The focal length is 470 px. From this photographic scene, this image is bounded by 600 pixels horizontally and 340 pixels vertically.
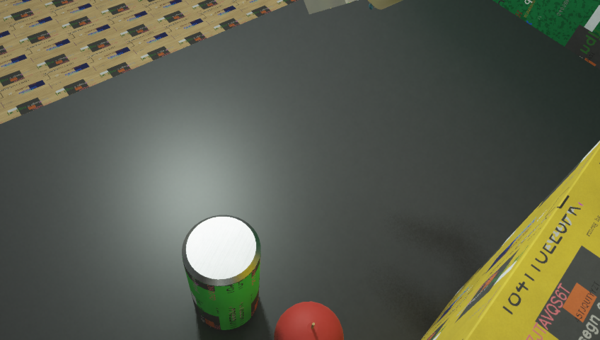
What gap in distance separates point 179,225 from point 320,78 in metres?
0.306

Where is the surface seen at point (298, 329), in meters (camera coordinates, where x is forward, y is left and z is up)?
(0.425, 0.001, -0.143)

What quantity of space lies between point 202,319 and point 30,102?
4.950 ft

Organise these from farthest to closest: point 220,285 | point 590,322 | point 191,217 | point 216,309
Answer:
1. point 191,217
2. point 216,309
3. point 220,285
4. point 590,322

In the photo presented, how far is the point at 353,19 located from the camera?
795 mm

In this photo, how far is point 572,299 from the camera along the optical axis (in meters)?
0.226

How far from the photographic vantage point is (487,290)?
0.269m

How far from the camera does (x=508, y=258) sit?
29.3cm

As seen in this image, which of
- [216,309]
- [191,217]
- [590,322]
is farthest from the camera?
[191,217]

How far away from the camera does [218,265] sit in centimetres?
38.8

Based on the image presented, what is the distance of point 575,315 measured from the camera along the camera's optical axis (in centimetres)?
22.1

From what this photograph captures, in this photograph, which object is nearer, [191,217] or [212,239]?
[212,239]

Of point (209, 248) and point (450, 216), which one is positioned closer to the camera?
point (209, 248)

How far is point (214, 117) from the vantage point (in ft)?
2.103

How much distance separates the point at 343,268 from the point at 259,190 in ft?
0.457

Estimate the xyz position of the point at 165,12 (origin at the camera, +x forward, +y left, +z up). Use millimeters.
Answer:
(2013, 569, 668)

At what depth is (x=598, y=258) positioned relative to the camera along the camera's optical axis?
24.0 centimetres

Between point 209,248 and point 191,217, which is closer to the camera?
point 209,248

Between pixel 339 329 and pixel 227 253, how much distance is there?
131mm

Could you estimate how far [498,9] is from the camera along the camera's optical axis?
0.849m

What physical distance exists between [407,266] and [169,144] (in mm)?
330

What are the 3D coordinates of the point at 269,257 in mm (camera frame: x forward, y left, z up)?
(529, 34, -97)

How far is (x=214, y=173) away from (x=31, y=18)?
1763 mm
